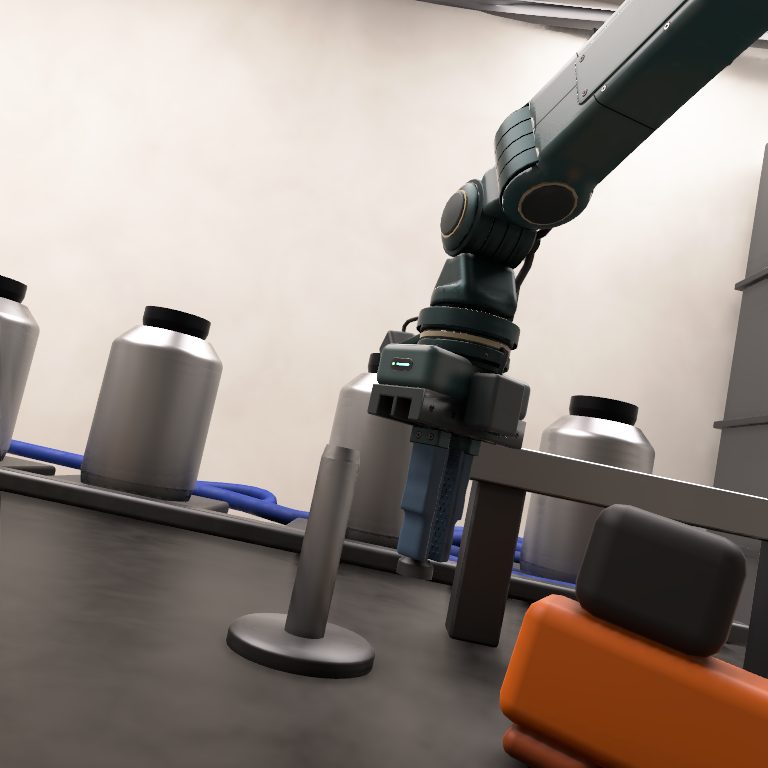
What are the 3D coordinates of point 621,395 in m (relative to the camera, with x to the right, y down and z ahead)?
(0.848, 0.041, 2.540)

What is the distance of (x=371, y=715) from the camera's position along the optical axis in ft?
1.396

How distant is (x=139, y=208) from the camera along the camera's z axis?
261.1 centimetres

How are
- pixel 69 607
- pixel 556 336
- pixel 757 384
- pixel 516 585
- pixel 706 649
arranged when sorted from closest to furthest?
pixel 706 649 < pixel 69 607 < pixel 516 585 < pixel 757 384 < pixel 556 336

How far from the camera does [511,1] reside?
2.668 meters

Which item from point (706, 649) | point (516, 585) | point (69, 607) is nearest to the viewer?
point (706, 649)

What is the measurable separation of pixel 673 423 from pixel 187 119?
2.094 metres

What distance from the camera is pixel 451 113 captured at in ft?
8.714

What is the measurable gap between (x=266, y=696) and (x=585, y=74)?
0.397 meters

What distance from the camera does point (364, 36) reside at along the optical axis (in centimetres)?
268.9

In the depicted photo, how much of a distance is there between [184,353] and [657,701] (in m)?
0.891

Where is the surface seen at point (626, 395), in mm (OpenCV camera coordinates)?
(866, 41, 2540)

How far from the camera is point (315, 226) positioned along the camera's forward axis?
8.550 feet

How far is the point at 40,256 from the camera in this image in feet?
8.497

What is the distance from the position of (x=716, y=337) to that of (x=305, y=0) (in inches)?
78.03

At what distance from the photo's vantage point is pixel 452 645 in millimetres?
647

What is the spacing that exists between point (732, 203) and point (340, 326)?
1513 mm

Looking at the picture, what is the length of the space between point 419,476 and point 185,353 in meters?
0.730

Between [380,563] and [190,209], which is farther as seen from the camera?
[190,209]

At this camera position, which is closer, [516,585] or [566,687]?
[566,687]

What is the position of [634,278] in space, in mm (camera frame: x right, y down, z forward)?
(912, -384, 2588)

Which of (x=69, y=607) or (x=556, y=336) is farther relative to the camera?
(x=556, y=336)

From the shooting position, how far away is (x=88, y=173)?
8.614ft
